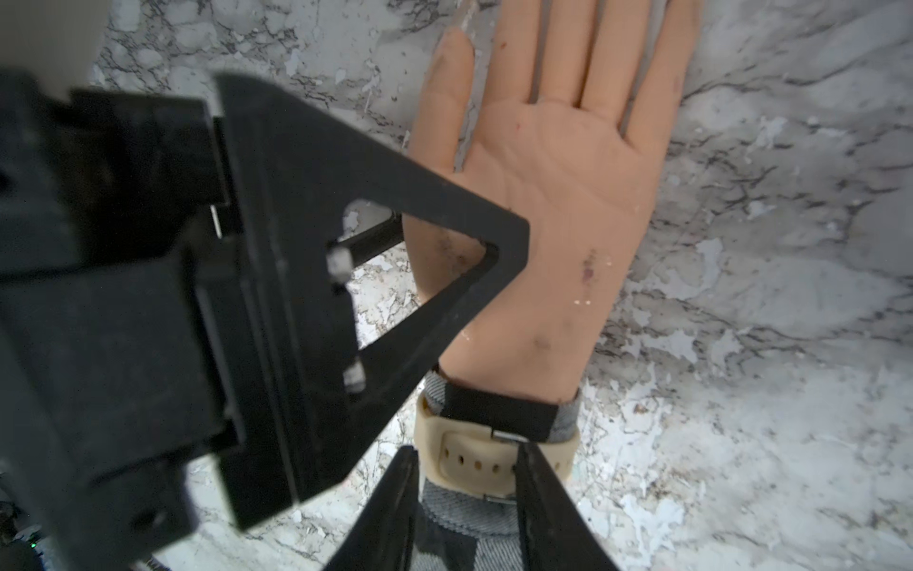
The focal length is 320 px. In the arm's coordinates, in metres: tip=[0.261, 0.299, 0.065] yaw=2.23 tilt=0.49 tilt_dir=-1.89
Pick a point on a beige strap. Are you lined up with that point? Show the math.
Beige strap: pixel (474, 463)
Going straight down, the gripper lands at: (495, 389)
Offset right in the image: about 0.003 m
Offset up in the image: about -0.002 m
Image right, in the arm's axes = (cos(yaw), sin(yaw)) = (cos(2.23), sin(2.23)) = (-0.612, 0.790)
Image up, in the arm's axes = (-sin(yaw), cos(yaw)) = (-0.790, -0.612)
Move = offset right * image right + offset up * image up = 0.003 * (-0.612, 0.790) + (-0.002) * (-0.790, -0.612) = (0.000, 0.004) m
New position = tip + move = (0.261, 0.299) + (0.000, 0.004) = (0.261, 0.303) m
Length of the move = sqrt(0.000^2 + 0.004^2) = 0.004 m
Lined up (within 0.02 m)? 0.004 < 0.02, so yes
